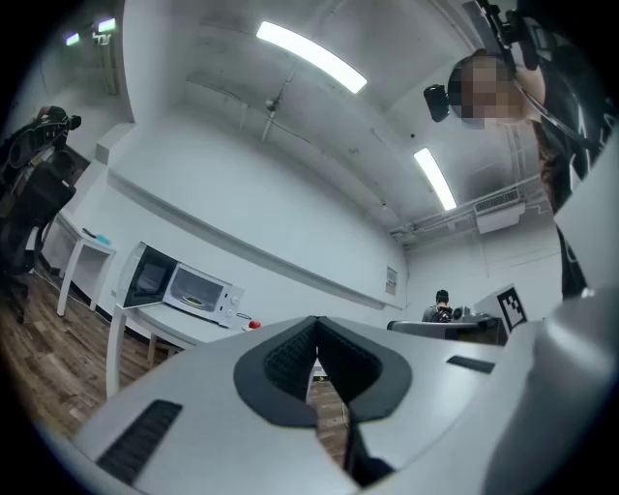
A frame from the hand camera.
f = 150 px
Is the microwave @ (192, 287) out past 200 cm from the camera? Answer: Nope
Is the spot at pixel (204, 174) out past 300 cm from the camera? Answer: Nope
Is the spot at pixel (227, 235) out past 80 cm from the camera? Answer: Yep
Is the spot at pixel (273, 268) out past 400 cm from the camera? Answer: Nope
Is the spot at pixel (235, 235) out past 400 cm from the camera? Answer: Nope
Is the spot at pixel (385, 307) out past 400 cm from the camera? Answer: Nope
